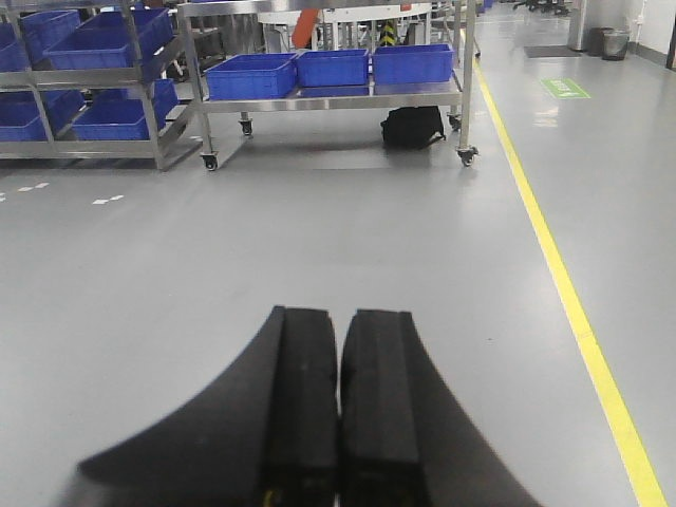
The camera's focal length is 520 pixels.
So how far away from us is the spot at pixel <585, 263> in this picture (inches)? Approximately 74.0 inches
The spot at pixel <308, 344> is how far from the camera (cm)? Approximately 10.5 centimetres
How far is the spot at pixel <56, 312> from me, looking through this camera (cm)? Approximately 185.3 centimetres
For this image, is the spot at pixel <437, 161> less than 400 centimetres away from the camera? Yes
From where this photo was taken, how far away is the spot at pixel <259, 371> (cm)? Approximately 9.3 centimetres
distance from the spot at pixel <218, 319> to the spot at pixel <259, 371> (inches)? Approximately 68.0 inches
